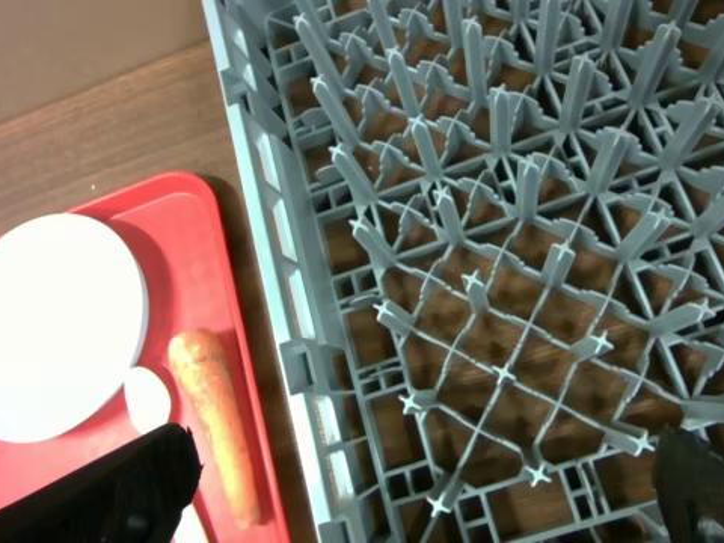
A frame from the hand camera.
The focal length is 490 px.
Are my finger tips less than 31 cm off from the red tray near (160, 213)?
no
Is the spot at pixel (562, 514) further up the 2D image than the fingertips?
no
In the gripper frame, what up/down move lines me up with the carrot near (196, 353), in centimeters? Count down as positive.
12.6
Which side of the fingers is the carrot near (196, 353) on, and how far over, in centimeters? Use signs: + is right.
-16.1
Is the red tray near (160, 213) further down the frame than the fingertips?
no
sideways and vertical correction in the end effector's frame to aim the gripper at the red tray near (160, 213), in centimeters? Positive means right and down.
-22.7, 5.8
